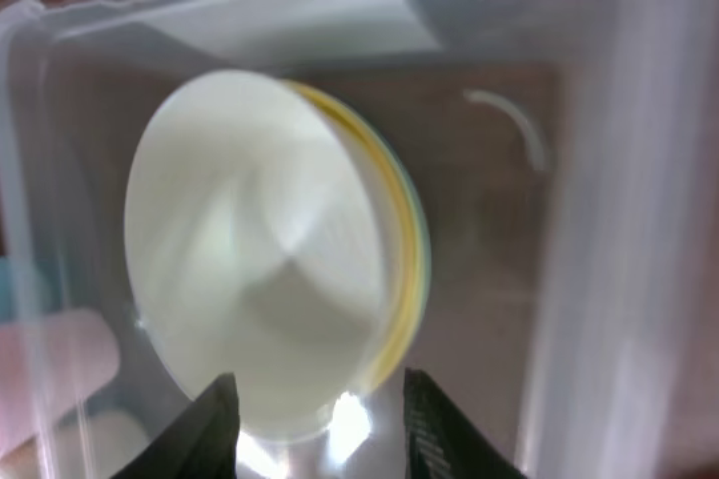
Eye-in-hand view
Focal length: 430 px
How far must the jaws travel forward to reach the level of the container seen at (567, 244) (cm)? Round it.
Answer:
Approximately 7 cm
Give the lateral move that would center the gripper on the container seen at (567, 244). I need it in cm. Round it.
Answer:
9 cm to the right
